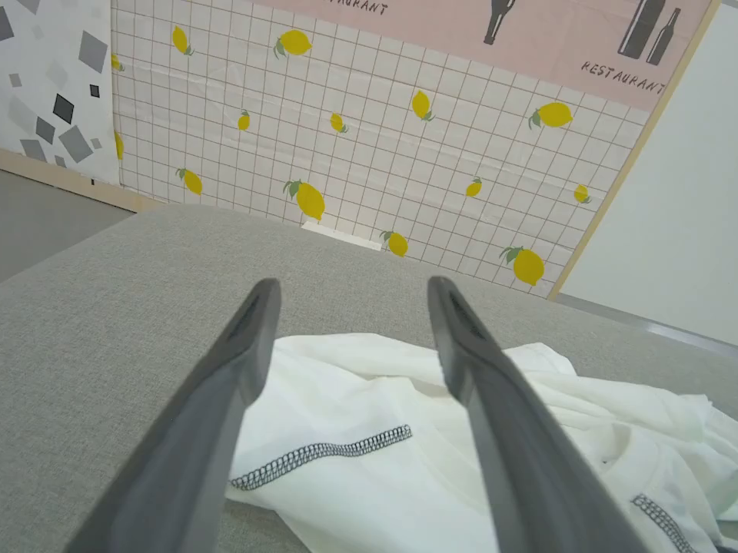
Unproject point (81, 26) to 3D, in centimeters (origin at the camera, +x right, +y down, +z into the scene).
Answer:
(-71.5, -62.7, 84.5)

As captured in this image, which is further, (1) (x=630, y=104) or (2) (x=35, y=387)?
(1) (x=630, y=104)

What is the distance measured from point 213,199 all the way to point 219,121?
0.21 meters

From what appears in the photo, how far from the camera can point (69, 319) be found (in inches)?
10.86

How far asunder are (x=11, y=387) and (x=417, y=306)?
0.34 m

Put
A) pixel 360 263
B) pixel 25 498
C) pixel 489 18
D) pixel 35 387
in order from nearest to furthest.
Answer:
1. pixel 25 498
2. pixel 35 387
3. pixel 360 263
4. pixel 489 18

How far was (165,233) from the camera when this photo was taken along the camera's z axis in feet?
1.37

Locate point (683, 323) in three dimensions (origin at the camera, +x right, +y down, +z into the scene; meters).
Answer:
(0.969, 0.145, 1.210)

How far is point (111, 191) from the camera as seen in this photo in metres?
1.07

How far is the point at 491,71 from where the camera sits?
2.621 ft

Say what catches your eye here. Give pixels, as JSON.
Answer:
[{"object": "garment", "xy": [386, 406]}]

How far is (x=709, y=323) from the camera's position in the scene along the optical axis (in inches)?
47.20

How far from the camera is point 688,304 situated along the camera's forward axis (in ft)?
3.86

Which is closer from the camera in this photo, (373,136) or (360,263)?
(360,263)

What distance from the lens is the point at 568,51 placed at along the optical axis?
76.7cm

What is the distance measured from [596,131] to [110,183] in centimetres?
129.0

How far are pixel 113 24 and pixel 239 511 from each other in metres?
1.13

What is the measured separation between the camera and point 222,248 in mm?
416
